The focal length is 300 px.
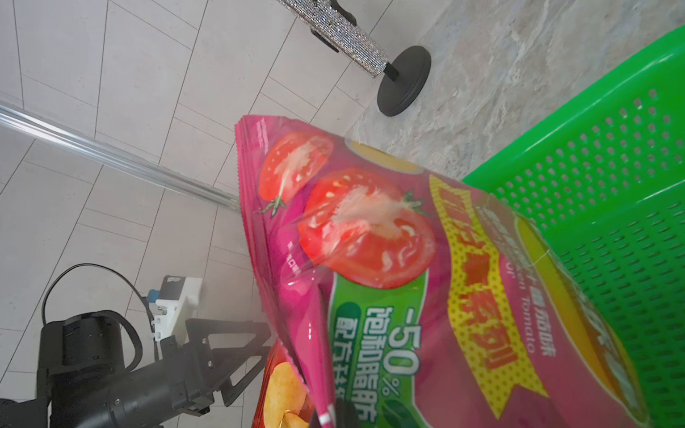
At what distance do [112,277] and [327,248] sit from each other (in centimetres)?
68.4

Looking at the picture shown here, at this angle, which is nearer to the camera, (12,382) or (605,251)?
(605,251)

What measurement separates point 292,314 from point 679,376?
0.262m

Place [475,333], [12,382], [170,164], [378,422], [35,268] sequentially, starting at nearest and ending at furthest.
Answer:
1. [378,422]
2. [475,333]
3. [12,382]
4. [35,268]
5. [170,164]

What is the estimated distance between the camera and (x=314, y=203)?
0.354ft

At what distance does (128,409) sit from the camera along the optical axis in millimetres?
261

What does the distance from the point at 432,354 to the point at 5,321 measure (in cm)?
70.6

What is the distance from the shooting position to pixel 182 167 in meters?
0.756

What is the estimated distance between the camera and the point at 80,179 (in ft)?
2.121

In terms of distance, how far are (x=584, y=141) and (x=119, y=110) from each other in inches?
30.64

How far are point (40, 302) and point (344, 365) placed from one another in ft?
2.253

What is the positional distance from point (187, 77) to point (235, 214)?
344mm

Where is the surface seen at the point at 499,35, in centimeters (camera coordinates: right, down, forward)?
(20.1, -21.1, 41.5)

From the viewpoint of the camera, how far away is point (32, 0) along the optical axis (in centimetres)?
49.6

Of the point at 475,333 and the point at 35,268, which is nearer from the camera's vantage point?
the point at 475,333

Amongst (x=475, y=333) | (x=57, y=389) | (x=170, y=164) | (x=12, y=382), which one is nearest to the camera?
(x=475, y=333)

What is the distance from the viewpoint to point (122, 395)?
0.266 metres

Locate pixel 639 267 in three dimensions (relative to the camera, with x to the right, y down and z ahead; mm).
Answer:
(217, 37, 225)

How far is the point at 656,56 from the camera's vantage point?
7.31 inches

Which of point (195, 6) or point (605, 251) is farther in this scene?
point (195, 6)

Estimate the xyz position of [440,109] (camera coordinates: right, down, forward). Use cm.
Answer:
(14.4, -14.1, 46.5)

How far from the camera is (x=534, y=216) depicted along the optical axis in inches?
10.25

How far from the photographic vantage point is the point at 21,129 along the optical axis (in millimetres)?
618
